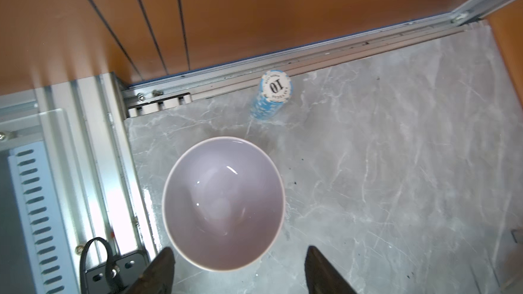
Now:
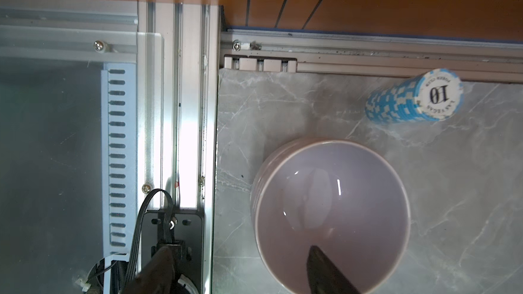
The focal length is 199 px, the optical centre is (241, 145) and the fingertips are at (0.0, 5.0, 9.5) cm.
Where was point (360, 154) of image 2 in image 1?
[230, 143]
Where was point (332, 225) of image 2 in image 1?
[244, 205]
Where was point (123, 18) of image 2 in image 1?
[23, 106]
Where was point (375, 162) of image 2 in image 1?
[242, 145]
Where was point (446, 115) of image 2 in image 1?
[286, 98]
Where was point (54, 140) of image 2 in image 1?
out of view
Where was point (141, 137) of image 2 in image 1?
[64, 203]
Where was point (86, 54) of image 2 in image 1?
out of view
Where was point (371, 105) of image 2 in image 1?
[252, 108]
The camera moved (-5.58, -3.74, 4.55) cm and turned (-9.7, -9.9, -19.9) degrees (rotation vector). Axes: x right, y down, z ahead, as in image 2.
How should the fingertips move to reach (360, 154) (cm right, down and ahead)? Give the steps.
In image 1: (230, 143)
Lens distortion: small
With the camera's turn undone = (230, 143) rotated by (9.7, 9.9, 19.9) degrees = (271, 112)
Parallax in x = 271 - 360 = -89 px
Pixels from centre = 271 - 241 = 30 px
Depth = (focal length · move right - pixels from centre · move ahead) / parallax = (199 · (-5.58) - 30 · 4.55) / (-89) = (-1110.42 - 136.5) / (-89) = -1246.92 / (-89) = 14.0 cm
Right of the camera = (x - centre x) · depth / focal length = (360 - 241) · 14.0 / 199 = 8.4 cm
Down from the camera = (y - centre y) · depth / focal length = (154 - 145) · 14.0 / 199 = 0.6 cm
Offset = (right, down, depth) - fingertips = (8.4, 0.6, 14.0) - (0.0, 5.0, 9.5) = (8.4, -4.4, 4.5) cm
Would the fingertips close on that exact spot? no
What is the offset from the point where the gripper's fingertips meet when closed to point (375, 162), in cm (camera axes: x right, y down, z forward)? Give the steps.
In image 1: (242, 145)
Lens distortion: small
With the camera's turn undone = (242, 145) rotated by (9.7, 9.9, 19.9) degrees = (282, 118)
Parallax in x = 282 - 375 = -93 px
Pixels from centre = 282 - 241 = 41 px
Depth = (focal length · move right - pixels from centre · move ahead) / parallax = (199 · (-5.58) - 41 · 4.55) / (-93) = (-1110.42 - 186.55) / (-93) = -1296.97 / (-93) = 13.9 cm
Right of the camera = (x - centre x) · depth / focal length = (375 - 241) · 13.9 / 199 = 9.4 cm
Down from the camera = (y - centre y) · depth / focal length = (162 - 145) · 13.9 / 199 = 1.2 cm
Offset = (right, down, depth) - fingertips = (9.4, 1.2, 13.9) - (0.0, 5.0, 9.5) = (9.4, -3.8, 4.4) cm
Would the fingertips close on that exact spot? no
